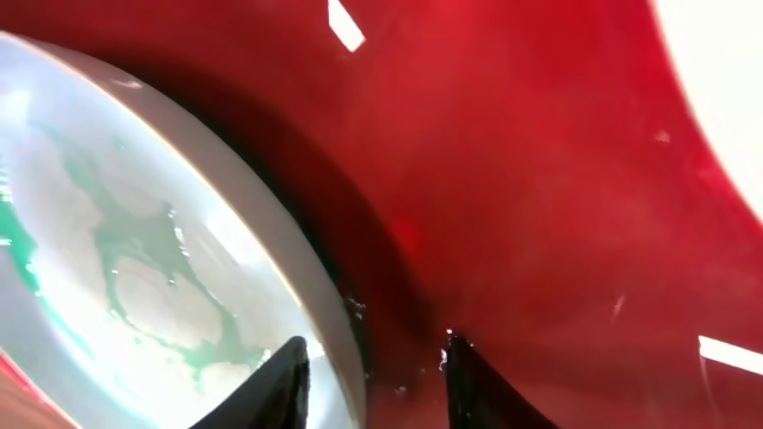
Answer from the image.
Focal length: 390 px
claw alignment to the red tray at pixel (x=537, y=179) ... right by 2.9 centimeters, up by 4.8 centimeters
